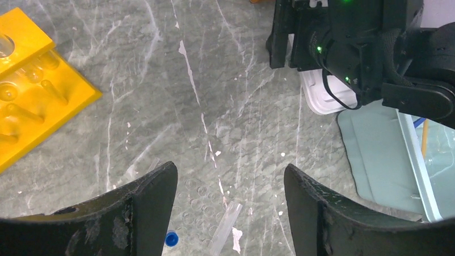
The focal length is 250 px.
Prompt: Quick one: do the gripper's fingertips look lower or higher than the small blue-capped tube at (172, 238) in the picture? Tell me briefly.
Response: The gripper's fingertips are higher in the picture.

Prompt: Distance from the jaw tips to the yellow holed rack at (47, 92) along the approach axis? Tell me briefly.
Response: Still 136 mm.

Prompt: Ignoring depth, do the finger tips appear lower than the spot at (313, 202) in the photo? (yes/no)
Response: No.

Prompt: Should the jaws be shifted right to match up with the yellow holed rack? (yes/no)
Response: No.

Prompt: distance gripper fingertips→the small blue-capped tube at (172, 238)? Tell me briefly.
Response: Around 148 mm to the small blue-capped tube at (172, 238).

